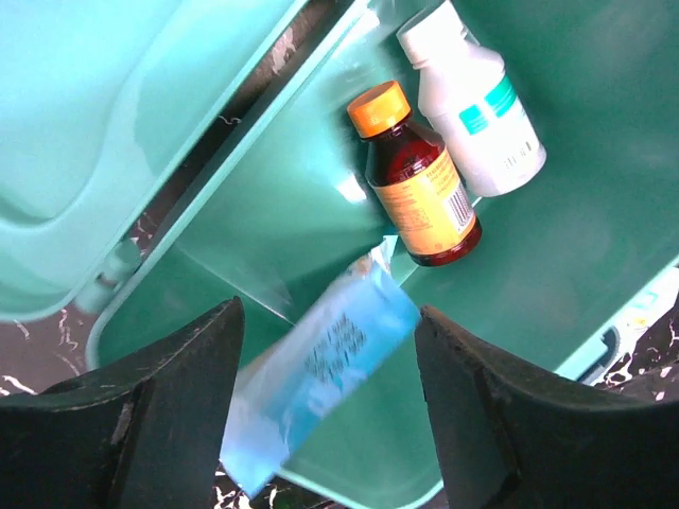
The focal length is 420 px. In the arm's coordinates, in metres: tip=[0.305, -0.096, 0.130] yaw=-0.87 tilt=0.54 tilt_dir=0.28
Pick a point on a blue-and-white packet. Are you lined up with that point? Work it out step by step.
Blue-and-white packet: at (343, 355)
Where the gripper would land: (286, 221)
Offset right in the image ~ 0.007 m
Offset up in the image ~ -0.020 m
Image right, in the arm's axes = (cos(yaw), sin(yaw)) = (cos(-0.87), sin(-0.87)) = (0.645, -0.764)
Image up, in the arm's axes = (-sin(yaw), cos(yaw)) = (0.764, 0.645)
Move = offset right * image right + offset up * image up = 0.007 * (0.645, -0.764) + (-0.020) * (0.764, 0.645) = (-0.011, -0.018) m
Target = tip + move = (0.305, -0.096) + (-0.011, -0.018) = (0.294, -0.114) m
Distance to move = sqrt((-0.011)**2 + (-0.018)**2) = 0.021 m
Lined up (within 0.02 m)? 0.021 >= 0.02, so no
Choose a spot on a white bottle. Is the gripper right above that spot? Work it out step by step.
White bottle: at (468, 100)
Where the gripper would land: (286, 221)
Offset right in the image ~ 0.086 m
Offset up in the image ~ 0.069 m
Image right, in the arm's axes = (cos(yaw), sin(yaw)) = (cos(-0.87), sin(-0.87)) = (0.645, -0.764)
Image up, in the arm's axes = (-sin(yaw), cos(yaw)) = (0.764, 0.645)
Move = offset right * image right + offset up * image up = 0.086 * (0.645, -0.764) + 0.069 * (0.764, 0.645) = (0.108, -0.021) m
Target = tip + move = (0.305, -0.096) + (0.108, -0.021) = (0.413, -0.117) m
Distance to move = sqrt(0.108**2 + (-0.021)**2) = 0.110 m
Lined up (within 0.02 m)? 0.110 >= 0.02, so no
